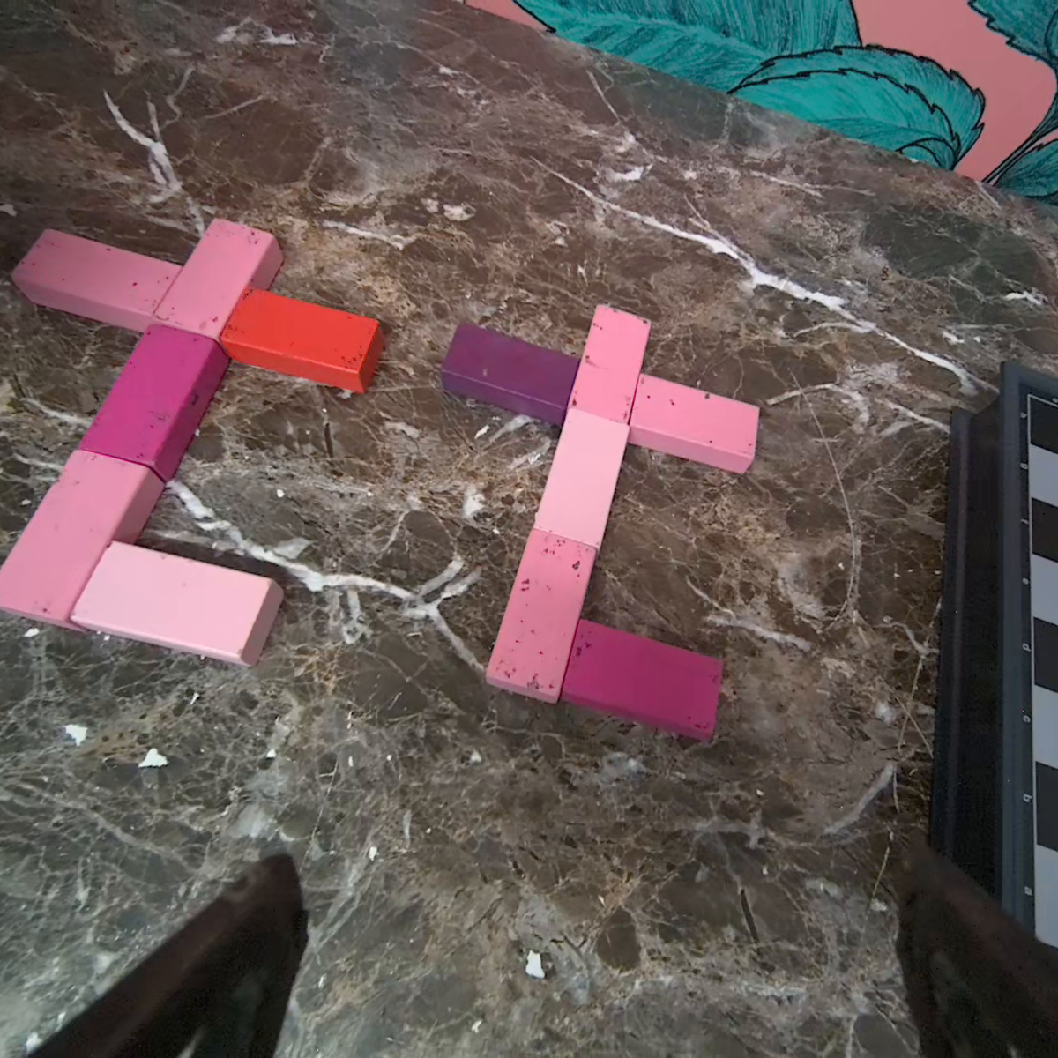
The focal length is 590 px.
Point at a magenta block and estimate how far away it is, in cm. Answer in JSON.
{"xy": [148, 420], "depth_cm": 23.8}
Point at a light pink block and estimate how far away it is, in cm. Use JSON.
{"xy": [154, 597], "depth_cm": 21.5}
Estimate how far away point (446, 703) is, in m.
0.231
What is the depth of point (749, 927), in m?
0.219
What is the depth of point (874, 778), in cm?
24.6
